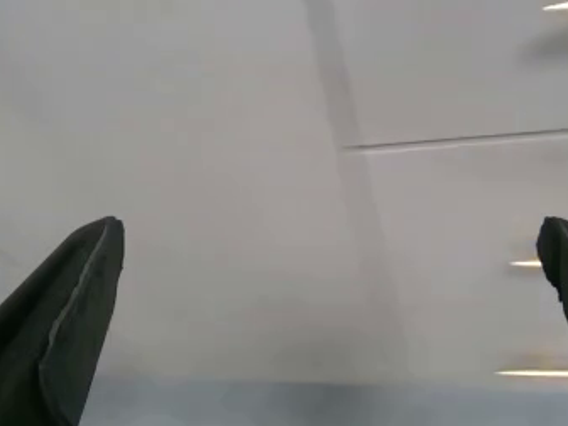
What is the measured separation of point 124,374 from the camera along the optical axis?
0.81 meters

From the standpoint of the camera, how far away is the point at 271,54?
1.169 ft

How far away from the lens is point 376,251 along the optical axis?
0.50 m

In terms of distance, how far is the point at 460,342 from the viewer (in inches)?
23.77

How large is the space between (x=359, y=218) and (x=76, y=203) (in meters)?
0.25

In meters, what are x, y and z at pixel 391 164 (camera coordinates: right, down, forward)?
(0.080, -0.035, 0.416)

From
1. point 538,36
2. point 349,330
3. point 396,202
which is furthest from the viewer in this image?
point 349,330

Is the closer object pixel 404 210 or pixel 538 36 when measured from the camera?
pixel 538 36

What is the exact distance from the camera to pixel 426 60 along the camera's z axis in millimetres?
345

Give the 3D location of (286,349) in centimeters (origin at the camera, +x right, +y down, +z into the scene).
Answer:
(0.4, 16.8, 68.0)

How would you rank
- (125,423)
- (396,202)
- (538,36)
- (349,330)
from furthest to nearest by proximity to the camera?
(125,423) → (349,330) → (396,202) → (538,36)

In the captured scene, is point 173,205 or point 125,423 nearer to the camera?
point 173,205

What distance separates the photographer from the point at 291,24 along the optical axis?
33.7 cm

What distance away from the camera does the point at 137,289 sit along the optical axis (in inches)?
24.05

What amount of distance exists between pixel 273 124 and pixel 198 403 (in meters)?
0.63

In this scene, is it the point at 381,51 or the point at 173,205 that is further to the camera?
the point at 173,205

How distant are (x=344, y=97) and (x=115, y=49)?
0.15 meters

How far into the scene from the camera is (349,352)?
2.172ft

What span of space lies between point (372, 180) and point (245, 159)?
0.324 ft

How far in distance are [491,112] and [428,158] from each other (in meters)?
0.06

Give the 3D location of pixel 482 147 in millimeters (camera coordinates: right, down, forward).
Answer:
(140, -45, 392)

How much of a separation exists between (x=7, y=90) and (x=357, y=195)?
269 mm

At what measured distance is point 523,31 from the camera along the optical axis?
321mm
